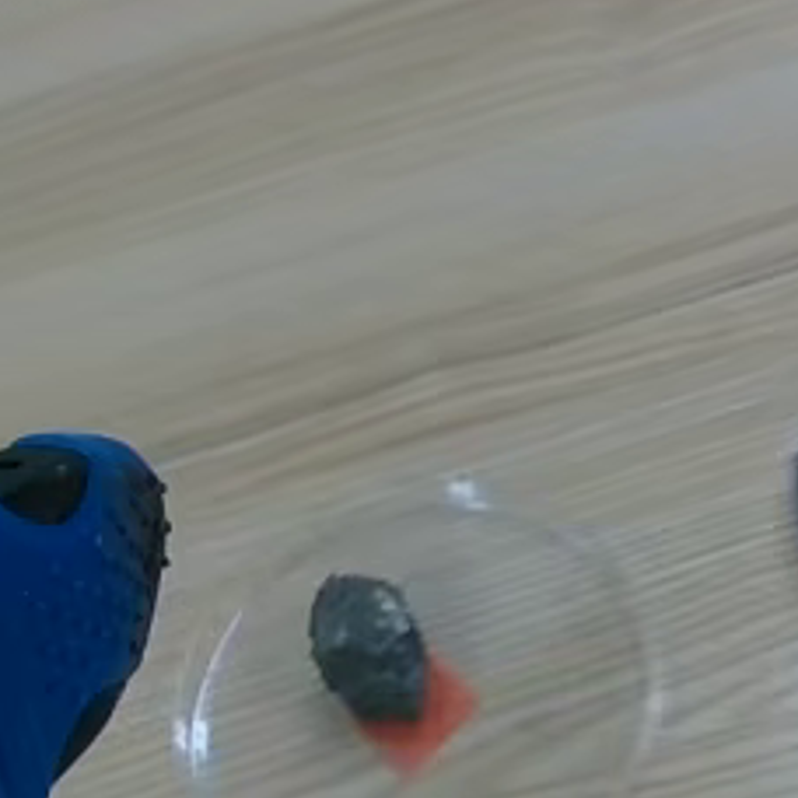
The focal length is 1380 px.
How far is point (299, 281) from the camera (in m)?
0.339
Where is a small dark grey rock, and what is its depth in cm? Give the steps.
Position in the image: (365, 642)
Opposite edges: (367, 579), (367, 719)
Span in pixels = 719 - 579 = 140 px
Real span ≈ 2.6 cm
Distance from the camera = focal length * real span / span in pixels = 1380 * 2.6 / 140 = 25.6 cm
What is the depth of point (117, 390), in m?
0.329
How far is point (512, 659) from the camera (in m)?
0.269
